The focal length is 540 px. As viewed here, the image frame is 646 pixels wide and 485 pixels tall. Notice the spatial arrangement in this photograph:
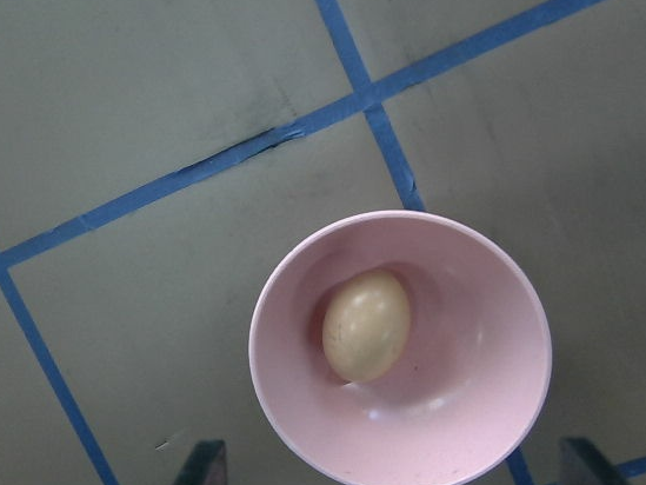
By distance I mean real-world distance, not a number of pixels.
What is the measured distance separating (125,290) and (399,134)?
0.179 m

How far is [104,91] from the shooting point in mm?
301

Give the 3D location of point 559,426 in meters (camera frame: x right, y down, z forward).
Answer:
(0.130, 0.101, 0.291)

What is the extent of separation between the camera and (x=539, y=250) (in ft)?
0.908

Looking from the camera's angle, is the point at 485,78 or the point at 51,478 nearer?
the point at 485,78

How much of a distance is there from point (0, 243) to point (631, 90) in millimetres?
352

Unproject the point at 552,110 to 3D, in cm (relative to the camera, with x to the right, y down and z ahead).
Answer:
(11.3, -6.5, 26.4)

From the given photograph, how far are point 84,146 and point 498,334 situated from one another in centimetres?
24.2

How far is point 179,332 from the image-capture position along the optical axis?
319 millimetres

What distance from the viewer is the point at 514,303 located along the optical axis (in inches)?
9.44

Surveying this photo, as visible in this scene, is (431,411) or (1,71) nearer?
(431,411)

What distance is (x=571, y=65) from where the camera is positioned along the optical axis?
259 mm

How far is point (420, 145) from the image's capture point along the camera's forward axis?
278 millimetres

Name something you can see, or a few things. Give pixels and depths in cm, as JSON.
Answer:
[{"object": "pink bowl", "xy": [485, 419], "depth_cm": 25.8}, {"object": "egg", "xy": [368, 324], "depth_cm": 26.2}]

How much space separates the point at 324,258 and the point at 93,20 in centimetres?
17.6

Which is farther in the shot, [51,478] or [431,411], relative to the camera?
[51,478]

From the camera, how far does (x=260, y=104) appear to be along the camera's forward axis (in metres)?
0.288

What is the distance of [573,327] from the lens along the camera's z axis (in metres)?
0.280
